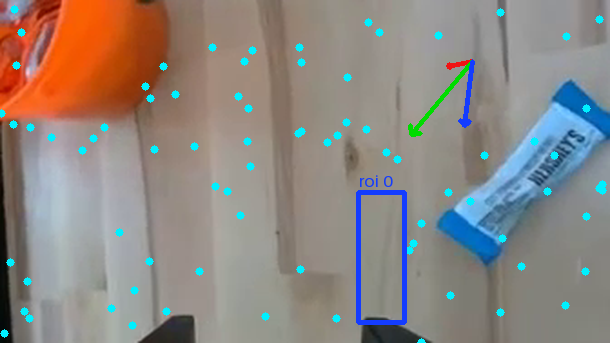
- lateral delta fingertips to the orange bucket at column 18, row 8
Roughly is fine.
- 135 millimeters to the left.
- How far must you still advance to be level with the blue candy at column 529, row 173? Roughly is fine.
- 186 millimeters.
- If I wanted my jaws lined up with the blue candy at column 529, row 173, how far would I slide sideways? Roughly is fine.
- 138 millimeters to the right.
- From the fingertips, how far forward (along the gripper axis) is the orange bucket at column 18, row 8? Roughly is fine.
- 277 millimeters.
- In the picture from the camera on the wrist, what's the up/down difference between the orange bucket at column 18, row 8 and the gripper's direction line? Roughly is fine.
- 66 millimeters up.
